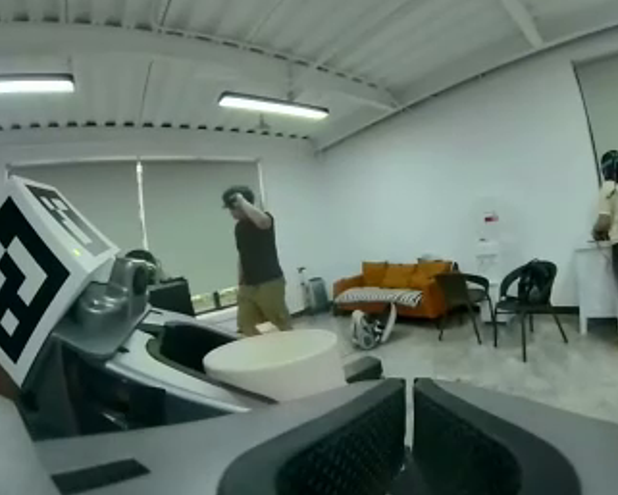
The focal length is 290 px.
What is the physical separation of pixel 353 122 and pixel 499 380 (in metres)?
3.594

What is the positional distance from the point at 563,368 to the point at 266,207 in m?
4.105

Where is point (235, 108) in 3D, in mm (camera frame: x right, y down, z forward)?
(-954, -1634, 3483)

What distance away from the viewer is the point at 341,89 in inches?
110.90

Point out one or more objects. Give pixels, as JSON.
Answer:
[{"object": "mug", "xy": [276, 361]}]

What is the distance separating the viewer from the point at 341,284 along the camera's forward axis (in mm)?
4009

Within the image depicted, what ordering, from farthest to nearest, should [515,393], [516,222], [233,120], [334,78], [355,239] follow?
[355,239], [233,120], [334,78], [516,222], [515,393]

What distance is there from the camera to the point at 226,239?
4.302m

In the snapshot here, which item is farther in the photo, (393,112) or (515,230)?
(393,112)

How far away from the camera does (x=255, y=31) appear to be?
209.5 centimetres

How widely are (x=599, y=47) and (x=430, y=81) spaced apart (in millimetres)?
1804

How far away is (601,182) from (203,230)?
15.330 feet

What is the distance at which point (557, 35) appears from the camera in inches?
60.21

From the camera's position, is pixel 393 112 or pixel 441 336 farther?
pixel 393 112

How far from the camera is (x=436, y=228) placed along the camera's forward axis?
3.158 m

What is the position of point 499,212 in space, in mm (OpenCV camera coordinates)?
(1886, -350, 2483)

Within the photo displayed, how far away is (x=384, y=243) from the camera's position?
3.880m

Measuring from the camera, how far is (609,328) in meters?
1.463
